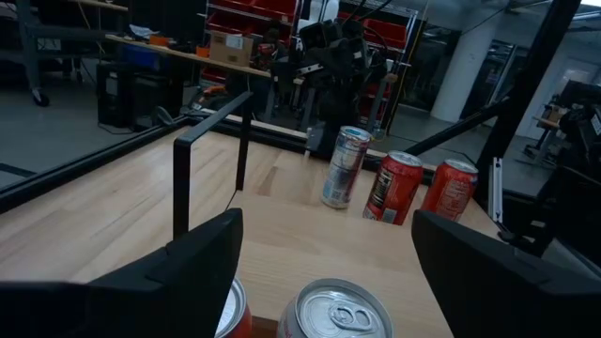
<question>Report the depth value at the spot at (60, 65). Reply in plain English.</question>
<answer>The spot at (60, 65) sits about 349.7 cm away.</answer>
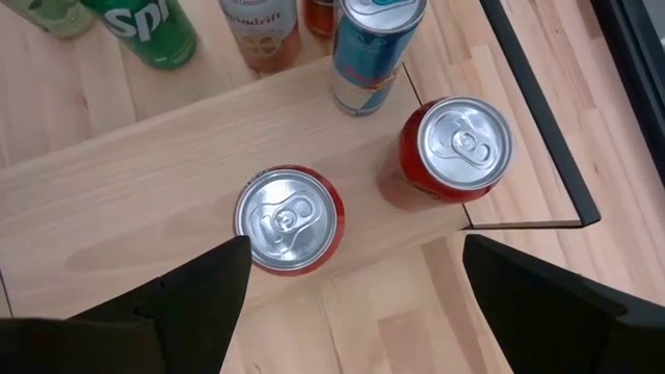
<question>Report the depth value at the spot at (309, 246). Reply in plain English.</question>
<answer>The spot at (309, 246) sits about 18.2 cm away.</answer>
